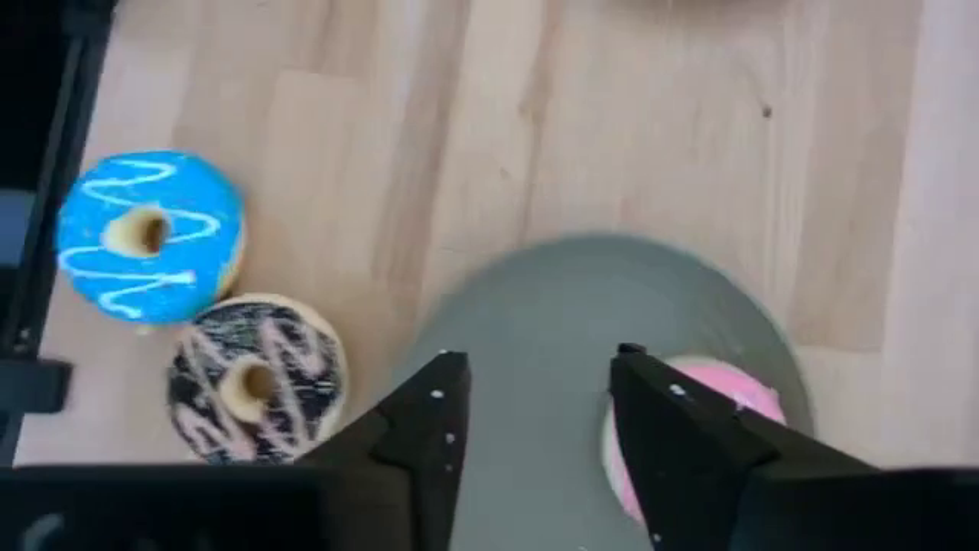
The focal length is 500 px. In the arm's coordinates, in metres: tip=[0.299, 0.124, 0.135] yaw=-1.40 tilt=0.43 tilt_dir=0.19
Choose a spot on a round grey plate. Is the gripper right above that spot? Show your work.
Round grey plate: pixel (586, 293)
Going straight down, the gripper lands at: (517, 333)
Gap right in the image ≈ 0.035 m
Gap up in the image ≈ 0.020 m
Image right, in the arm's axes = (cos(yaw), sin(yaw)) = (cos(-1.40), sin(-1.40)) = (0.170, -0.985)
Image up, in the arm's axes = (-sin(yaw), cos(yaw)) = (0.985, 0.170)
Move = gap right * image right + gap up * image up = 0.035 * (0.170, -0.985) + 0.020 * (0.985, 0.170) = (0.026, -0.031) m
New position = tip + move = (0.299, 0.124) + (0.026, -0.031) = (0.325, 0.093) m
Length of the move = sqrt(0.026^2 + (-0.031)^2) = 0.040 m
Lined up (within 0.02 m)? 0.040 >= 0.02, so no
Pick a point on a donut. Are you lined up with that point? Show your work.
Donut: pixel (150, 216)
Going straight down, the gripper lands at: (517, 333)
Gap right in the image ≈ -0.175 m
Gap up in the image ≈ 0.057 m
Image right, in the arm's axes = (cos(yaw), sin(yaw)) = (cos(-1.40), sin(-1.40)) = (0.170, -0.985)
Image up, in the arm's axes = (-sin(yaw), cos(yaw)) = (0.985, 0.170)
Move = gap right * image right + gap up * image up = -0.175 * (0.170, -0.985) + 0.057 * (0.985, 0.170) = (0.026, 0.182) m
New position = tip + move = (0.299, 0.124) + (0.026, 0.182) = (0.325, 0.306) m
Length of the move = sqrt(0.026^2 + 0.182^2) = 0.184 m
Lined up (within 0.02 m)? 0.184 >= 0.02, so no
